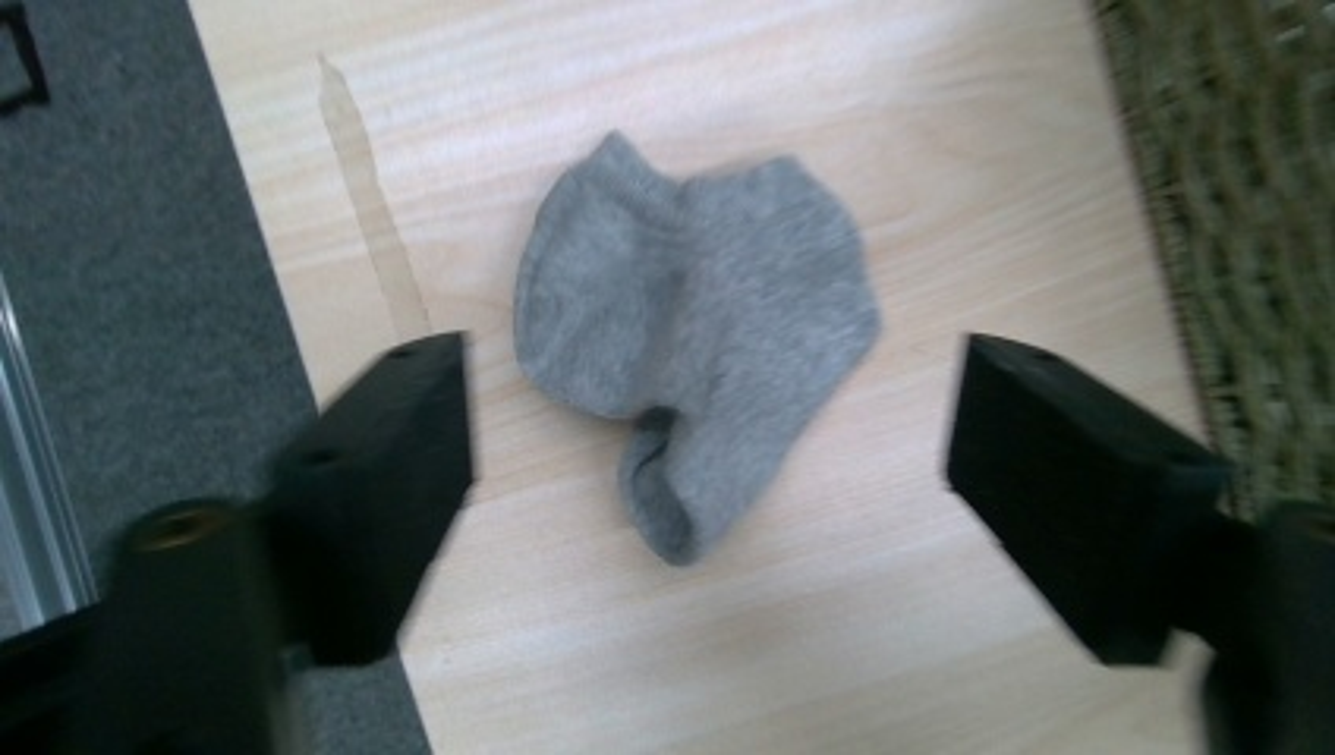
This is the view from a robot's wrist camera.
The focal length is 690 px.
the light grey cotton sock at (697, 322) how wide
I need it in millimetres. Looks like 89 mm.
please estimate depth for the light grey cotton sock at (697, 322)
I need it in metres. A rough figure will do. 0.16 m.
